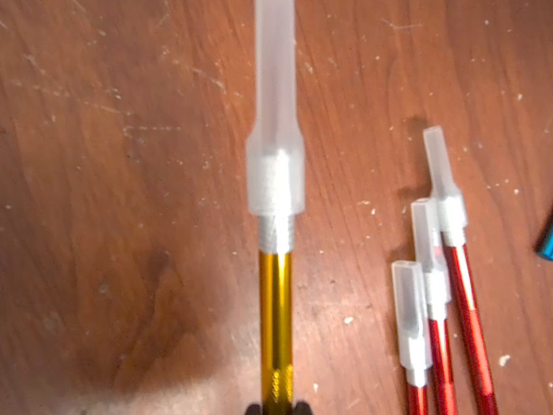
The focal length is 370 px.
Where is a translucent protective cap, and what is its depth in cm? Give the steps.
Location: (409, 299)
Edges: (405, 261), (419, 386)
Apparent size = √((419 − 405)² + (386 − 261)²) = 126 px
Real size ≈ 4.9 cm
Depth = focal length × real size ÷ apparent size = 370 × 4.9 ÷ 126 = 14.4 cm
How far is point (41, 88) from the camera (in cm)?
11.3
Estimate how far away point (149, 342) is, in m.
0.126
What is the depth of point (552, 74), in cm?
18.0
